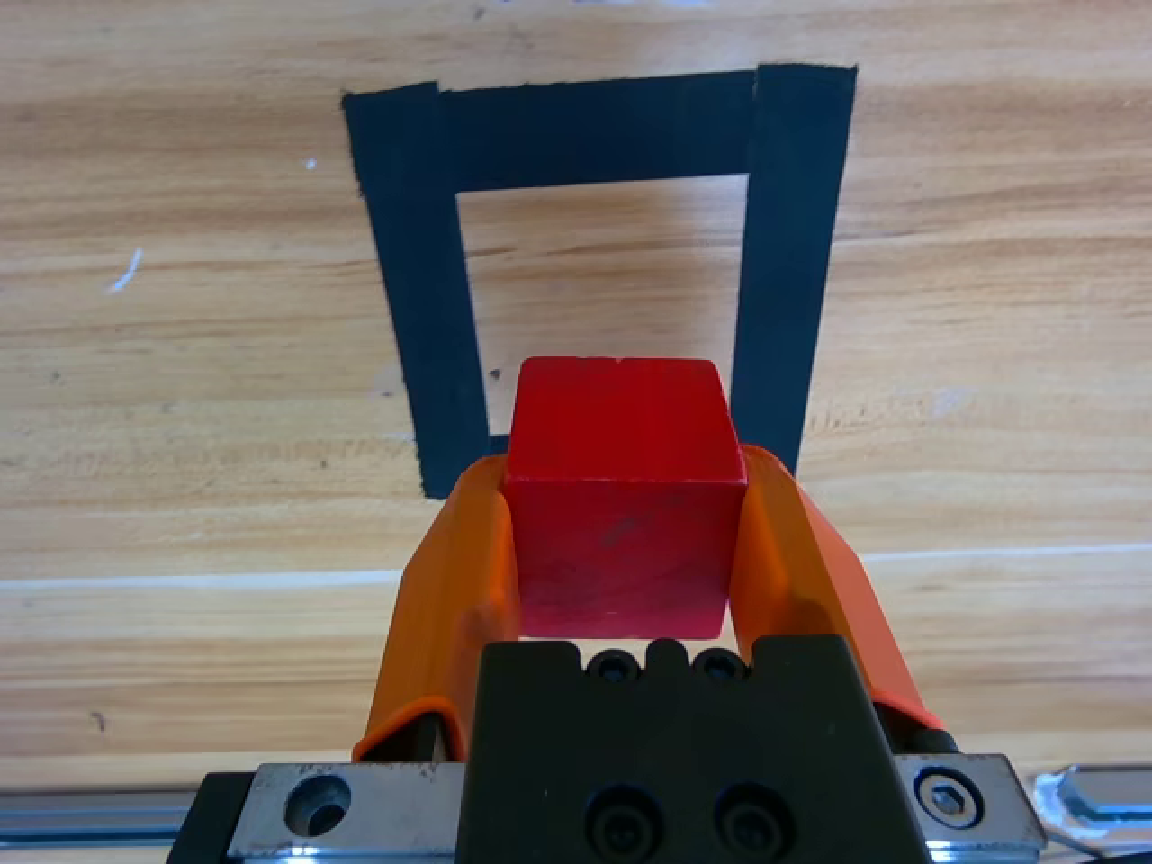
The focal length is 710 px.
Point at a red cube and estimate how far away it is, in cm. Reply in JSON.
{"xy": [625, 481], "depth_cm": 11.4}
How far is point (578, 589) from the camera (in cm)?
12.8
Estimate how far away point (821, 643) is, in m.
0.08
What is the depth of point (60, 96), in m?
0.14
